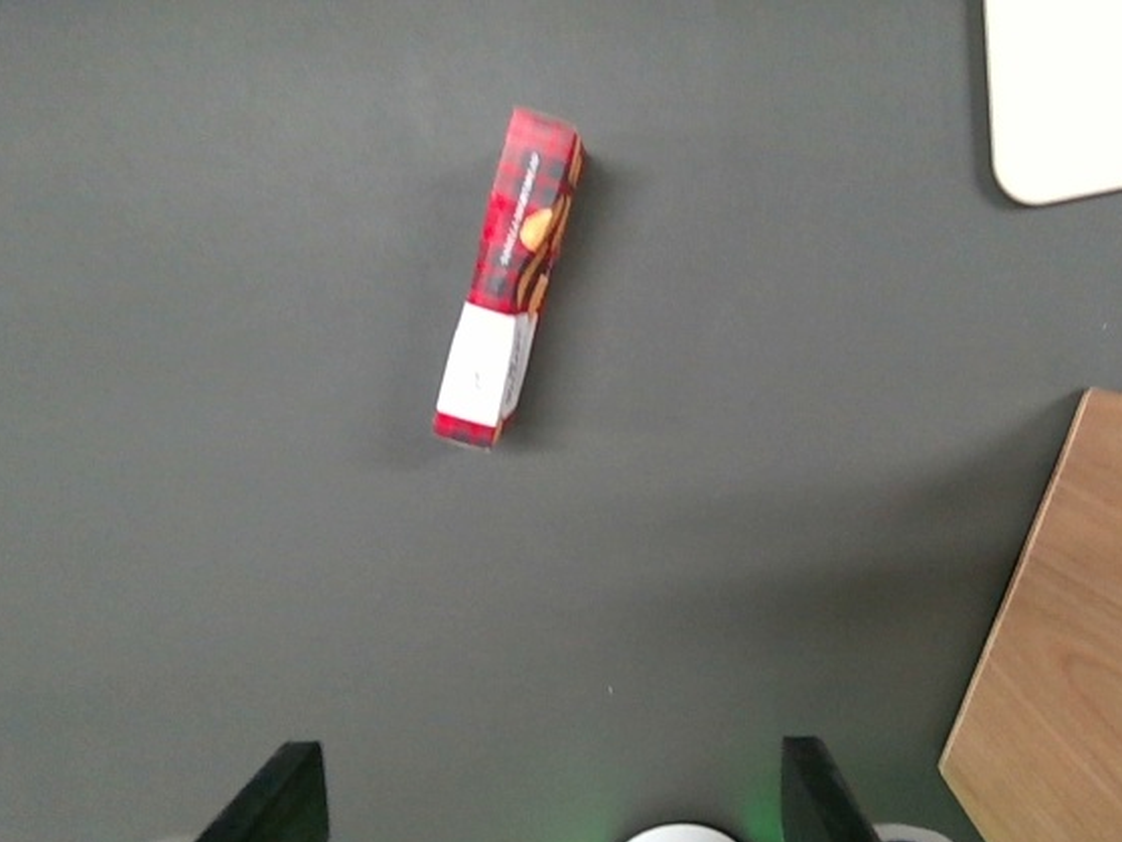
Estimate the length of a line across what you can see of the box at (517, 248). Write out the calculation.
Physical size ≈ 21.0 cm
Opposite edges: (466, 444), (552, 119)
Apparent size = √((552 − 466)² + (444 − 119)²) = 336 px
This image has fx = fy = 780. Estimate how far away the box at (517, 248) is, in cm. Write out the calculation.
Distance = focal length × physical size / apparent size = 780 × 21.0 / 336 = 48.8 cm
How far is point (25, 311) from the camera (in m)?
0.598
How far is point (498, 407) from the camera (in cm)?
52.1
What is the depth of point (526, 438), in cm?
62.2
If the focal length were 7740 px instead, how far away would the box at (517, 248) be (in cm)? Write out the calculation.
Distance = focal length × physical size / apparent size = 7740 × 21.0 / 336 = 483.8 cm
